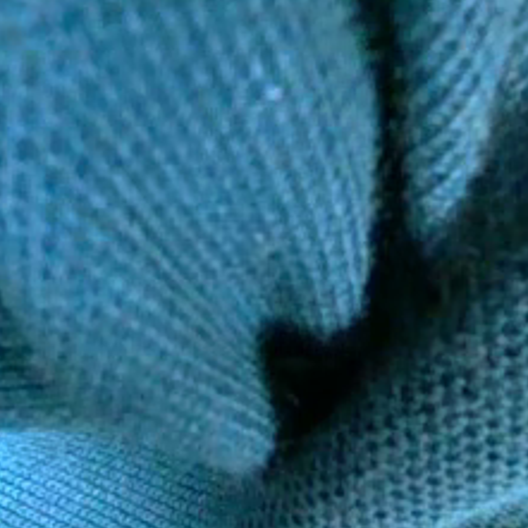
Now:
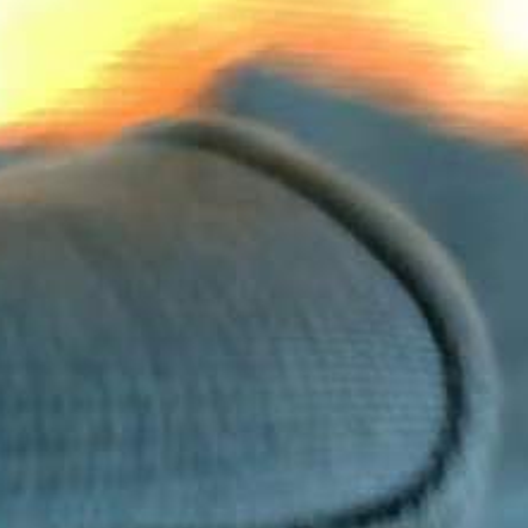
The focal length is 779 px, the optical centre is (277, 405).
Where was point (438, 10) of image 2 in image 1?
out of view
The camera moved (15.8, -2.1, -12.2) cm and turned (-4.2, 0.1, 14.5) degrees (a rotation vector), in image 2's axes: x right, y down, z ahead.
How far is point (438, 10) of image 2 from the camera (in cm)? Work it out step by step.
In image 1: out of view, so can't triangulate
Depth ~ 22.7 cm
